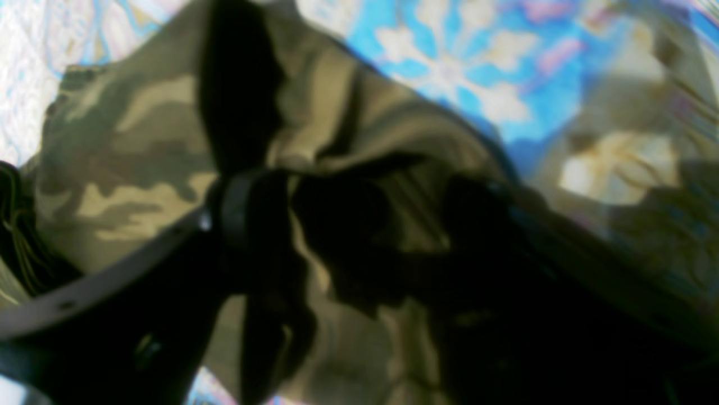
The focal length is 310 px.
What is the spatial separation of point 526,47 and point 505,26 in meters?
0.011

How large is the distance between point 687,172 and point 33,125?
0.404m

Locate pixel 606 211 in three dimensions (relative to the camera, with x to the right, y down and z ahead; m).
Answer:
(0.082, 0.003, 0.101)

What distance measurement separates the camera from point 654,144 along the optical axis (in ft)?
0.308

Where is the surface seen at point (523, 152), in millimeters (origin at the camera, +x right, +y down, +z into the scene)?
(57, -18, 107)

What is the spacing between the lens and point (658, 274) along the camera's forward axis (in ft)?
0.302

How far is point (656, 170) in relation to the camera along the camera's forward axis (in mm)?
94

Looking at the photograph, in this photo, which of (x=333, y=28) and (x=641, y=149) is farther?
(x=333, y=28)

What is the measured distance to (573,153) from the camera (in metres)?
0.103

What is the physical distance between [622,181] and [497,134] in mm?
41

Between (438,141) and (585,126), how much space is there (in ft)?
0.164

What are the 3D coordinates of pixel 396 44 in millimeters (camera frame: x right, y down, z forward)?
(15, -64, 124)

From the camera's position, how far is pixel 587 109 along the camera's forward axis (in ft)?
0.329

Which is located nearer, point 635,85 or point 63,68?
point 635,85

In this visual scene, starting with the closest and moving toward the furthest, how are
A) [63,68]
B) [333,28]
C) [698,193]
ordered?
[698,193], [333,28], [63,68]

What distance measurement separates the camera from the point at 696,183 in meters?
0.091

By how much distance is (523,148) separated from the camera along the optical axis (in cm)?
10.9

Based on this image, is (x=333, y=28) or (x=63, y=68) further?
(x=63, y=68)

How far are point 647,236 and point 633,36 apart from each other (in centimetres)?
6.2

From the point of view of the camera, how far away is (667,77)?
91mm

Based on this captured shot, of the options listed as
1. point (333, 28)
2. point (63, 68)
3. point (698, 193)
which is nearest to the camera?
point (698, 193)

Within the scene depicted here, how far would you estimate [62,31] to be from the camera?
0.216m
